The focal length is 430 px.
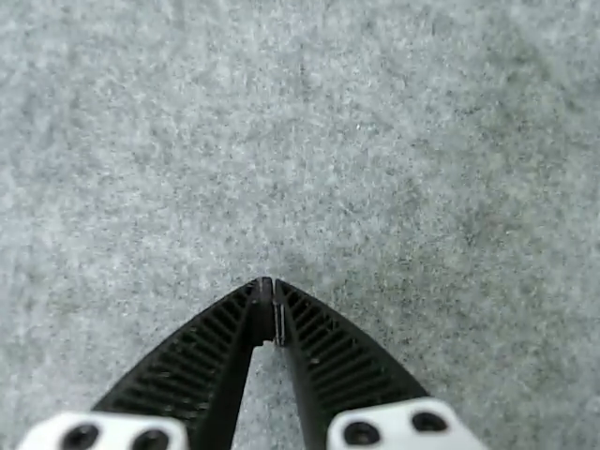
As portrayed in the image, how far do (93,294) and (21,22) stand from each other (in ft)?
0.390

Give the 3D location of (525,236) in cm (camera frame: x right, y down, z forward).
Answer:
(8.7, 0.6, 15.8)

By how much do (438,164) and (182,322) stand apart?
114 mm

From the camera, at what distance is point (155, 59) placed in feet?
0.570

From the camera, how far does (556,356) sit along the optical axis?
6.02 inches

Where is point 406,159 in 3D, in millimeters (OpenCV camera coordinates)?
(45, -23, 163)

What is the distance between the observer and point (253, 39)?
0.172 m

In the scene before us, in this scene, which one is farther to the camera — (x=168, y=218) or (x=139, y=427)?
(x=168, y=218)

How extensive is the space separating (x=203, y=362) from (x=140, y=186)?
0.313ft

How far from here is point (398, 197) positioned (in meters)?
0.162

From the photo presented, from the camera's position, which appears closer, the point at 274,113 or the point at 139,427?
the point at 139,427

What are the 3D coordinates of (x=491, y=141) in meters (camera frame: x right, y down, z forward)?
(0.077, -0.030, 0.162)

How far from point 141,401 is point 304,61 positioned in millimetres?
136

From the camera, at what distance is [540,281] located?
15.6cm

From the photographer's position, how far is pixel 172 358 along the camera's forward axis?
95 millimetres

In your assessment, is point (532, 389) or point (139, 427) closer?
point (139, 427)

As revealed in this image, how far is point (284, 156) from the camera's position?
0.167m

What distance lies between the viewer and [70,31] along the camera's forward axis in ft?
0.579

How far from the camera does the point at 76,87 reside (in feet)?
0.572

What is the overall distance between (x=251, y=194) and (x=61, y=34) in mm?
104

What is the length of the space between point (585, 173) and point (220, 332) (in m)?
0.145
